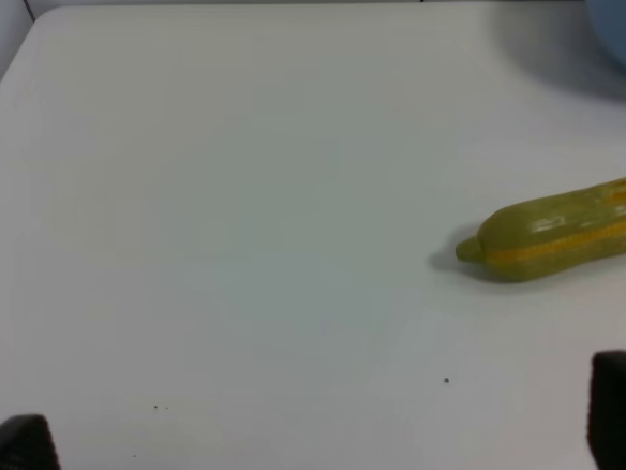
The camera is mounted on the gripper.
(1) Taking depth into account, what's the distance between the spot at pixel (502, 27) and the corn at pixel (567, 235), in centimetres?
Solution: 28
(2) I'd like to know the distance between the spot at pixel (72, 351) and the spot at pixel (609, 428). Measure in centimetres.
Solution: 32
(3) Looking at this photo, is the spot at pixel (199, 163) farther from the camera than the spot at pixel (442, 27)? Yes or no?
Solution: No
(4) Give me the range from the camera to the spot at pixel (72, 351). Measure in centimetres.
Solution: 37
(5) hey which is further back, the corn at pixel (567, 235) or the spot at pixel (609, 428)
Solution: corn at pixel (567, 235)
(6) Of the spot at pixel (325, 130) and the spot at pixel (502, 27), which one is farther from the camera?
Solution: spot at pixel (502, 27)
